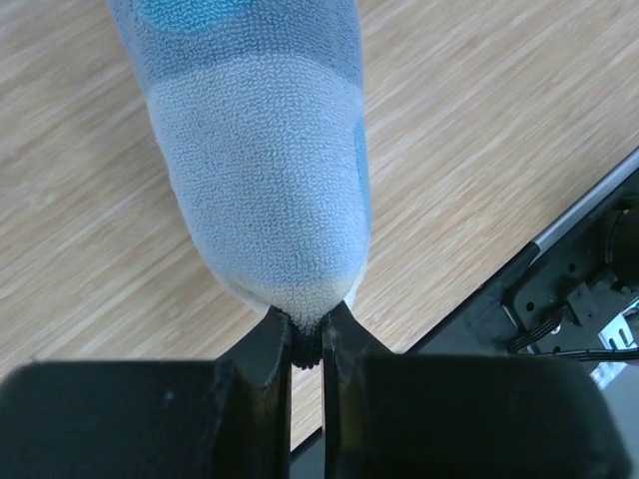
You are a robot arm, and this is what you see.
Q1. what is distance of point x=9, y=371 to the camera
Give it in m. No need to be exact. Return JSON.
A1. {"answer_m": 0.03}

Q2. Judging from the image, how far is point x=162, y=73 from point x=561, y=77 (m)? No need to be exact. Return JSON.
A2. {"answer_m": 0.25}

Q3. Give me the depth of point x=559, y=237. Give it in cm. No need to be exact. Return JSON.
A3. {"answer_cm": 26}

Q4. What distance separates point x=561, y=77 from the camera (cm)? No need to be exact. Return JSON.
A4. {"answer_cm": 25}

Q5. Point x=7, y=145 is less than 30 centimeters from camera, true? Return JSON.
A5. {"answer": true}

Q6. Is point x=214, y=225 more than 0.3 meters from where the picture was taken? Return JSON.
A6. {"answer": false}

